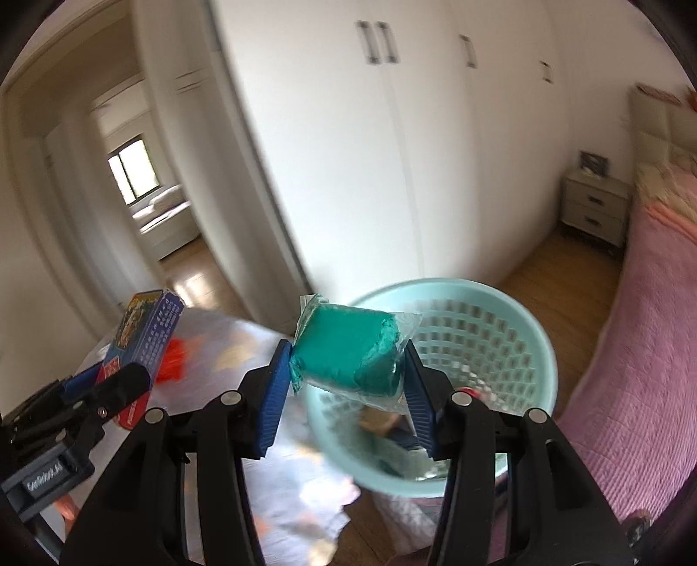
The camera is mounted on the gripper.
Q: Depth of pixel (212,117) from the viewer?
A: 77 cm
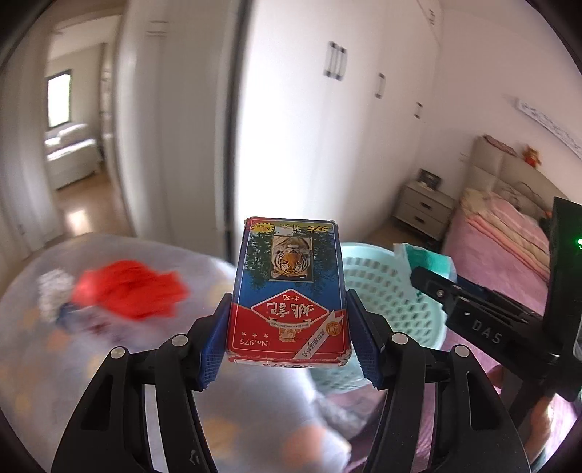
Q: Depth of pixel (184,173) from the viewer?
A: 70 cm
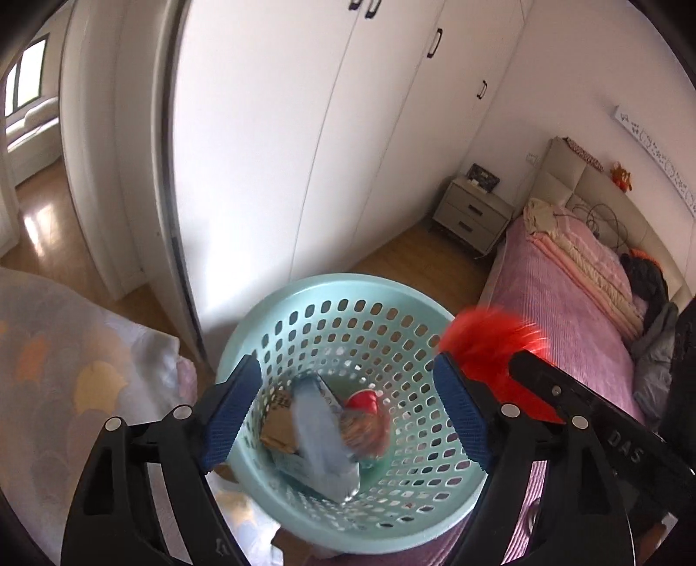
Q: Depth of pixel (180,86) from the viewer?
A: 20 cm
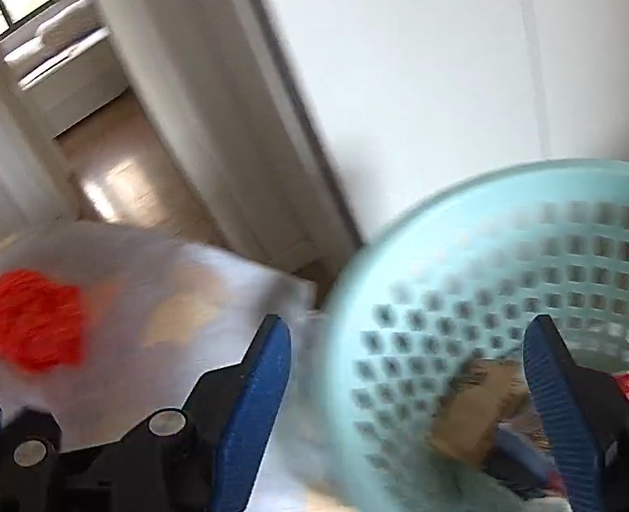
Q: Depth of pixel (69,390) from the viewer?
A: 30 cm
